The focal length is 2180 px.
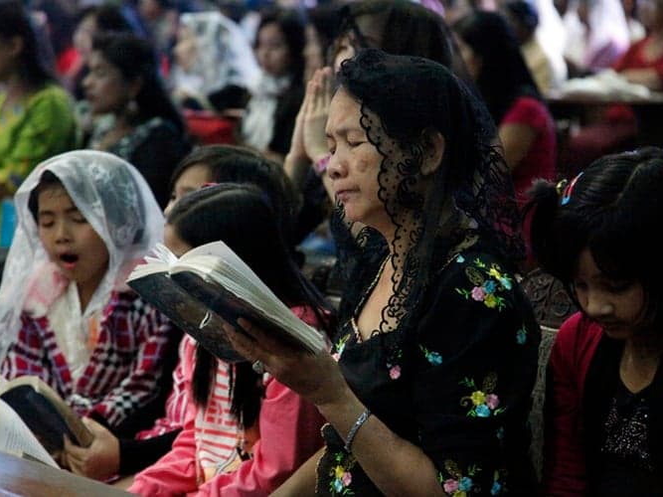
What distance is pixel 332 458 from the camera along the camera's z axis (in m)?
3.33

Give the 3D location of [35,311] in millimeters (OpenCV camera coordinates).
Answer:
(-721, 154, 5323)

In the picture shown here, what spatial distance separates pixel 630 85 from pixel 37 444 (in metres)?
6.59

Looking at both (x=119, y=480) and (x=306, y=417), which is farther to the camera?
(x=119, y=480)

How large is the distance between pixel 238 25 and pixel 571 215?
51.5ft

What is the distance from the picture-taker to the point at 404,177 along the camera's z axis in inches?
126

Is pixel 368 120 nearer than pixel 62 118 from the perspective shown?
Yes

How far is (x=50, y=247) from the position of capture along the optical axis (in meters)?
5.20

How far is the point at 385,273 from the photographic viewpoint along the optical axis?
11.4ft

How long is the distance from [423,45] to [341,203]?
1778 mm

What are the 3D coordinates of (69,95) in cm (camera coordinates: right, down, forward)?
(-103, -60, 859)

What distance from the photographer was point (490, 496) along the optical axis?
308cm

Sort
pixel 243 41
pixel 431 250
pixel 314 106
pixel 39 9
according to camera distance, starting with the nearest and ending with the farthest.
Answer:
pixel 431 250 → pixel 314 106 → pixel 243 41 → pixel 39 9

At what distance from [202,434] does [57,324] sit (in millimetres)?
1040

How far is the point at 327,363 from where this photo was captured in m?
2.99

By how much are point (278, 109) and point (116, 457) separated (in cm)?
384

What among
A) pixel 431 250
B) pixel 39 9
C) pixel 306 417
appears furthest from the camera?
pixel 39 9

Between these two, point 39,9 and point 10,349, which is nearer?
point 10,349

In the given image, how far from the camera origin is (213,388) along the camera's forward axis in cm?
438

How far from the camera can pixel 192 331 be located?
341cm

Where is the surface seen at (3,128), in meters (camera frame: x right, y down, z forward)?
(-1.25, -0.46, 8.33)

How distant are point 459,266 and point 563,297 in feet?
2.80

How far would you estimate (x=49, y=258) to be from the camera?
5326 mm
